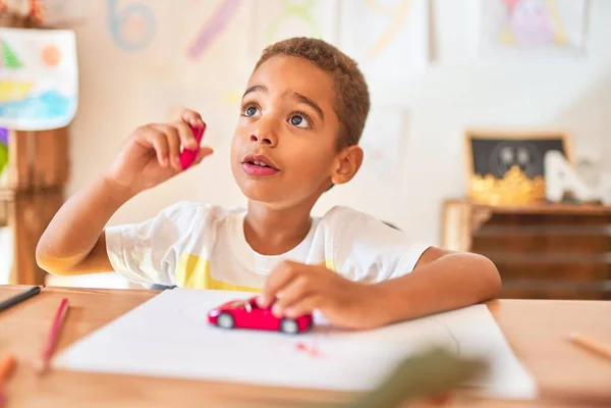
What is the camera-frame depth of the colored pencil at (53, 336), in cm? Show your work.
Edge pixels: (65, 298), (41, 374)
Actual span parallel to the image plane ≈ 5.8 cm
Apparent span = sqrt((65 - 41)^2 + (374 - 298)^2) = 80 px
Focal length ≈ 600 px
Distance = focal length * actual span / apparent span = 600 * 5.8 / 80 = 43.5 cm
